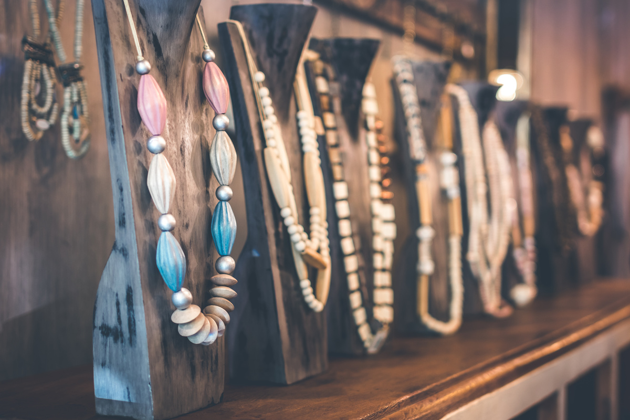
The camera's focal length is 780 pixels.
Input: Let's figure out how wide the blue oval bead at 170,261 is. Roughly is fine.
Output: Roughly 2 cm.
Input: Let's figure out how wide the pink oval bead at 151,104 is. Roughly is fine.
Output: Roughly 2 cm.
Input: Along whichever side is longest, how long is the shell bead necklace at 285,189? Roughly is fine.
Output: Estimated 27 cm.
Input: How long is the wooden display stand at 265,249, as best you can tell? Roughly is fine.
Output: About 33 cm, I think.
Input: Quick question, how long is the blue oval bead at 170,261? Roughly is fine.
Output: About 4 cm.
